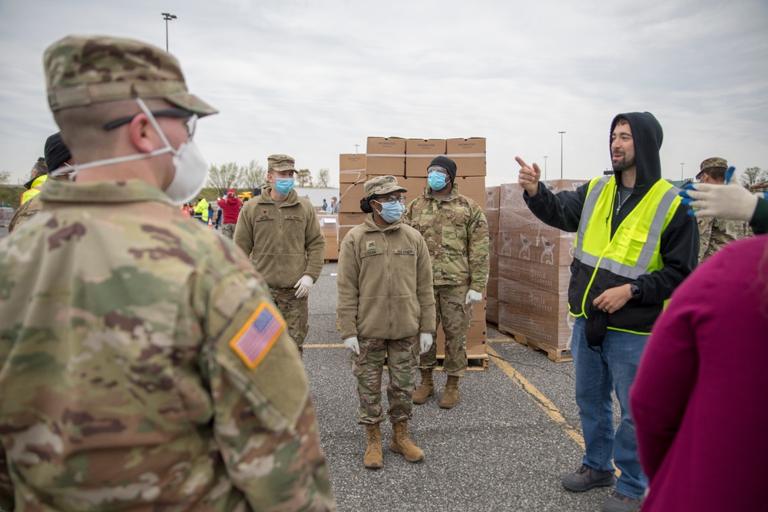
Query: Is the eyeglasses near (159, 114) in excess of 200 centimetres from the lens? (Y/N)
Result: N
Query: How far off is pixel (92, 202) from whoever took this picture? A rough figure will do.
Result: 85 centimetres
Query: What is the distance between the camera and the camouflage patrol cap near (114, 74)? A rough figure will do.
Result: 86 centimetres
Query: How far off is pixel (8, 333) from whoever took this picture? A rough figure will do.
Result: 86 centimetres
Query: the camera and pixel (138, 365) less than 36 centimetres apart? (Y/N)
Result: N
